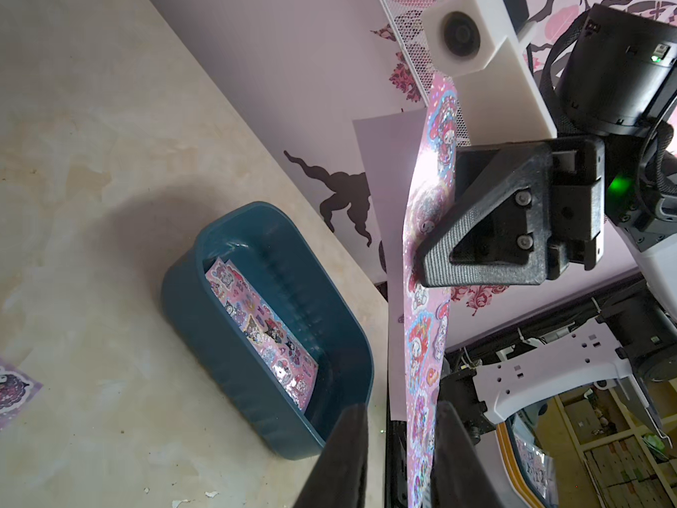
> In three-dimensional space, how far apart are the spot at x=581, y=196 and the spot at x=413, y=193 in inches? Tell me briefly.
The distance is about 3.6 in.
> 3.9 in — is the spot at x=581, y=196 closer than that to the camera? Yes or no?
No.
> Quick check: how far is the spot at x=433, y=253 from the spot at x=378, y=388 in inches? Tell me briefly.
About 18.6 in, straight-line.
> What's the camera depth reading for the spot at x=413, y=193 in inches? Tell me briefly.
5.1 in from the camera.
> Is the spot at x=68, y=153 less than 6 in from the camera? Yes or no?
No.
> How far is the spot at x=74, y=308 from where the picture was taken in inches? Tell me briefly.
Somewhere near 10.7 in.
> Tell me if the spot at x=433, y=253 is farther away than the spot at x=378, y=388. Yes or no?
No.
